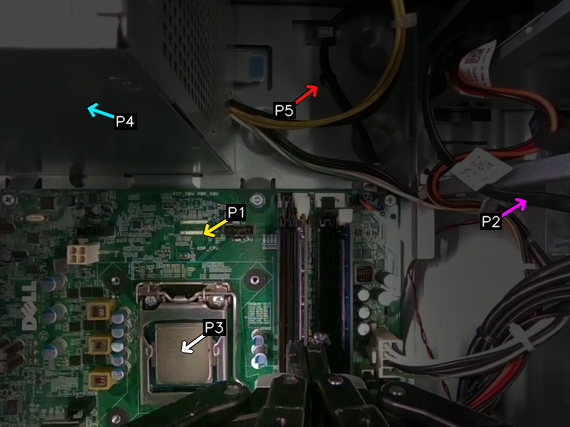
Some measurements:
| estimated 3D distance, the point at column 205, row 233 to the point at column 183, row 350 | 2.5 inches |
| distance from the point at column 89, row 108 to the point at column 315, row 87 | 5.9 inches |
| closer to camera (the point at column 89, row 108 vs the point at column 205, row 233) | the point at column 89, row 108 |
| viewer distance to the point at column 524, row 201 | 5.2 inches |
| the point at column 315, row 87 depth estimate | 8.1 inches |
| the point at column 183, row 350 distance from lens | 7.3 inches |
